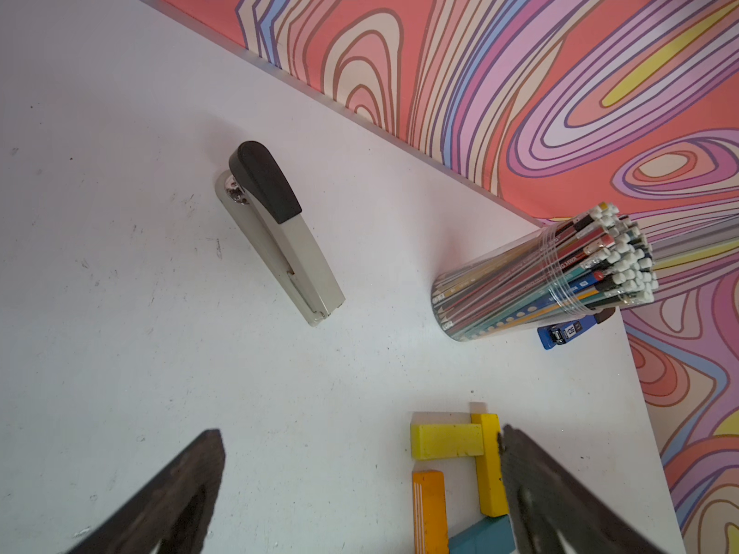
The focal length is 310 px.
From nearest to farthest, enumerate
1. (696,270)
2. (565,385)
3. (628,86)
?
(628,86), (565,385), (696,270)

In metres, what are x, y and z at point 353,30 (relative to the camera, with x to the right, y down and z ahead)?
(-0.018, -0.253, 0.335)

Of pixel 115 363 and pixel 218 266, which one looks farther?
pixel 218 266

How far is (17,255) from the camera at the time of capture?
0.18 metres

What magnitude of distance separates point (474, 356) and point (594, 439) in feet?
0.86

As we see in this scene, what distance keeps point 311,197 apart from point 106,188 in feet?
0.55

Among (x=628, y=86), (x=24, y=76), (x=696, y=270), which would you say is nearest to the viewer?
(x=24, y=76)

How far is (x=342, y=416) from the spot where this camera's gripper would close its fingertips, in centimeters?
18.9

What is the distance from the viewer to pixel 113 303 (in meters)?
0.20

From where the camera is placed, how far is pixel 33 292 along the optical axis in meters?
0.18

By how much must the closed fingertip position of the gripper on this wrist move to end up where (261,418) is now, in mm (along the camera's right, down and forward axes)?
(-80, 52, 140)

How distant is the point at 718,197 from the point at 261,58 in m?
0.77

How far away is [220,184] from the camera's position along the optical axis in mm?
266

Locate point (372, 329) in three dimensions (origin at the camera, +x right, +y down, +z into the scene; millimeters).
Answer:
(3, 49, 315)

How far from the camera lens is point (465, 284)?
0.34 m

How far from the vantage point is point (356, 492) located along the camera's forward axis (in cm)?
26.0

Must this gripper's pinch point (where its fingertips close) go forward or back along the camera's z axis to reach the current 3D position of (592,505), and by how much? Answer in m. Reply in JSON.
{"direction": "back", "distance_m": 0.029}

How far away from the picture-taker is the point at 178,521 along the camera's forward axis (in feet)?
0.25

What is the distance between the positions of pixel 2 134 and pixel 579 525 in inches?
13.51

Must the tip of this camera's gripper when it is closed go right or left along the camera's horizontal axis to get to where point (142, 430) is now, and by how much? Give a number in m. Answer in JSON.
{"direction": "left", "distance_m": 0.143}

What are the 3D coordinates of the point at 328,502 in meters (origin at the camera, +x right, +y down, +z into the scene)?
(-0.033, 0.166, 0.245)

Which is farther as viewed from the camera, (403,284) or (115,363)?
(403,284)

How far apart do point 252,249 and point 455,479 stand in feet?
0.95

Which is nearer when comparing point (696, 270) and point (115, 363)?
point (115, 363)

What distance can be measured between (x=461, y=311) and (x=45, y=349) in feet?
1.10

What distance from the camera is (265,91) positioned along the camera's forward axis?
1.069 ft

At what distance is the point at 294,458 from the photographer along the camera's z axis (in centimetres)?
24.1
